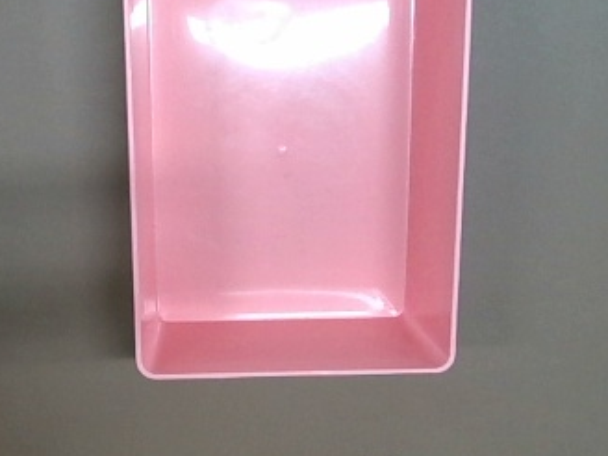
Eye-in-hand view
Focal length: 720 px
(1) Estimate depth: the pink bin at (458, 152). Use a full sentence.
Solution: The camera's distance to the pink bin at (458, 152) comes out to 21.0 inches.
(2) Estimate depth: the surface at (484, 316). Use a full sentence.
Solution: The camera's distance to the surface at (484, 316) comes out to 26.4 inches.
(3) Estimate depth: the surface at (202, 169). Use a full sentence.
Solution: The camera's distance to the surface at (202, 169) comes out to 23.8 inches.
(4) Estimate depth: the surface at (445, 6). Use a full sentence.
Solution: The camera's distance to the surface at (445, 6) comes out to 21.5 inches.
